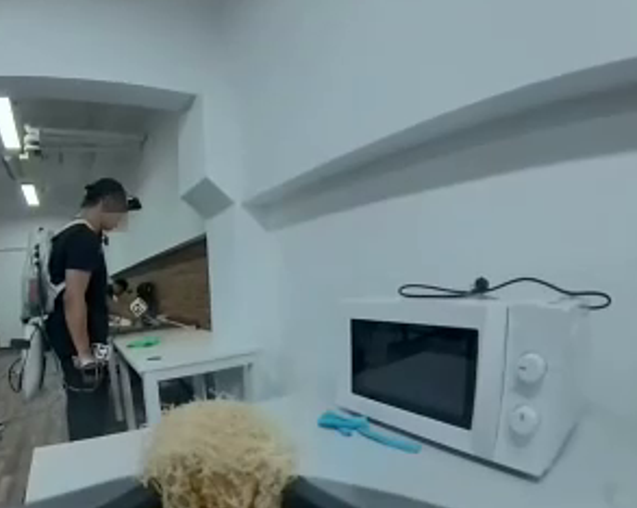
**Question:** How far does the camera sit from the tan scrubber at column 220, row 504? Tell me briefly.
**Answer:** About 0.3 feet from the camera.

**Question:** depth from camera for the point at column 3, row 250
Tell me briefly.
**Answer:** Around 12.1 feet.

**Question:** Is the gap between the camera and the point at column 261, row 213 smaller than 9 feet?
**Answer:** yes

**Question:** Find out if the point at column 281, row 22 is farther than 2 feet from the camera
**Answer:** yes

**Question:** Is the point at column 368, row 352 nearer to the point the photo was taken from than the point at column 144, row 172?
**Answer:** yes

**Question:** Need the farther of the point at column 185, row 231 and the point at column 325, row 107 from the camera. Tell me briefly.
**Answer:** That's the point at column 185, row 231.

